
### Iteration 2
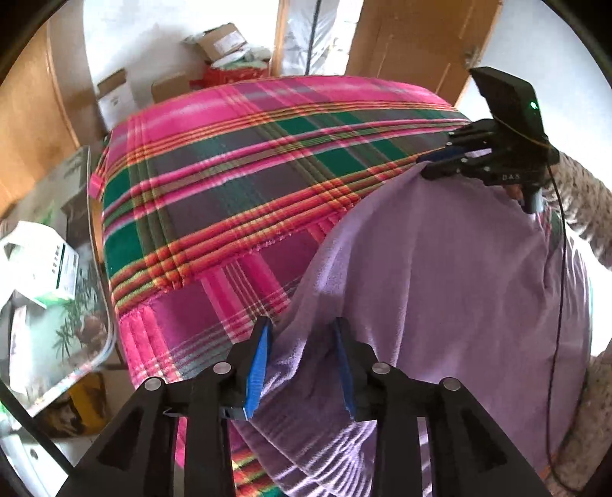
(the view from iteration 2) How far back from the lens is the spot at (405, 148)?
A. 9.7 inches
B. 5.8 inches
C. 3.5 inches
A

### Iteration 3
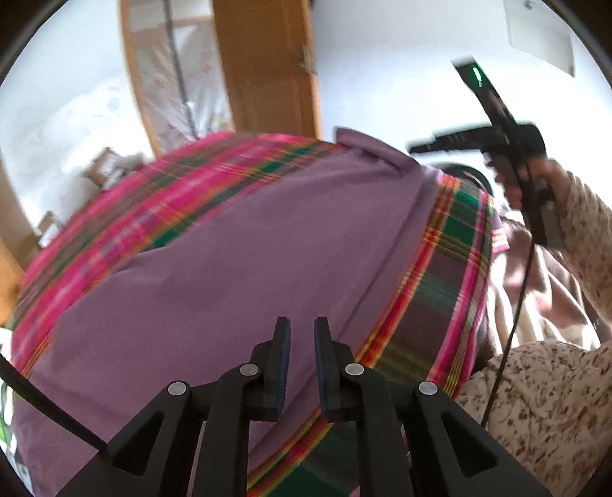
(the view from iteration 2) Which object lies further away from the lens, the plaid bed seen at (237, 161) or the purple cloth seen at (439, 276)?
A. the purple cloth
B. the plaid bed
B
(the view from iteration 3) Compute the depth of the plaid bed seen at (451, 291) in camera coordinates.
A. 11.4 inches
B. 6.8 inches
B

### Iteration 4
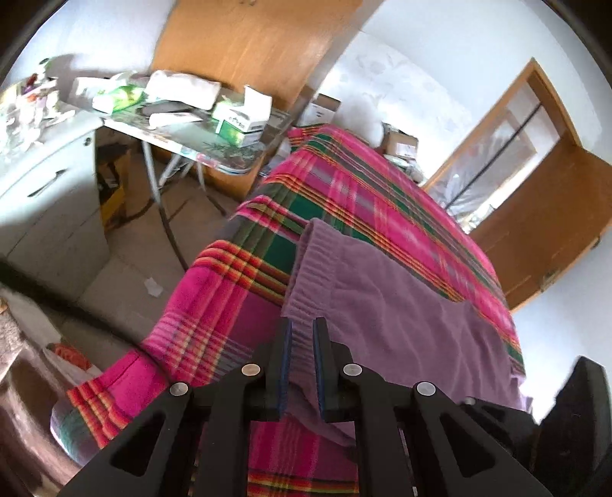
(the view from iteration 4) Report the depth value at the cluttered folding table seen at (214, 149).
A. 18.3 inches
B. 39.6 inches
A
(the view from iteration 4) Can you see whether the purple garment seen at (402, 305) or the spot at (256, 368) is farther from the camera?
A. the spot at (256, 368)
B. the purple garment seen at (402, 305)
B
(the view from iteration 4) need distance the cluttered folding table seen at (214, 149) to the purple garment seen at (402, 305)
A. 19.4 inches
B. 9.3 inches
A
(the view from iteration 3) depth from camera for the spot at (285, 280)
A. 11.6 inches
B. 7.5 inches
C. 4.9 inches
B
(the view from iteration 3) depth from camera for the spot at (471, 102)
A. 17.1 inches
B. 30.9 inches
B
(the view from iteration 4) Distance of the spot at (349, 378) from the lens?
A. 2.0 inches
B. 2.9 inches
B
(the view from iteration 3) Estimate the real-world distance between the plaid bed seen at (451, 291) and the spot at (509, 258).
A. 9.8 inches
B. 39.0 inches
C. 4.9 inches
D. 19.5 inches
D
